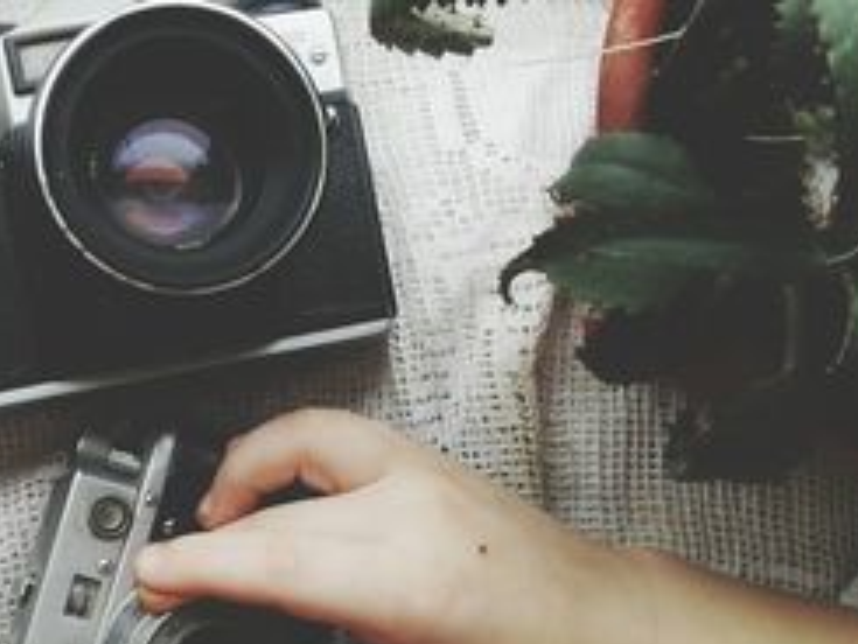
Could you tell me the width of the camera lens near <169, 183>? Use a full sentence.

In reality, the camera lens near <169, 183> is 3.5 centimeters wide.

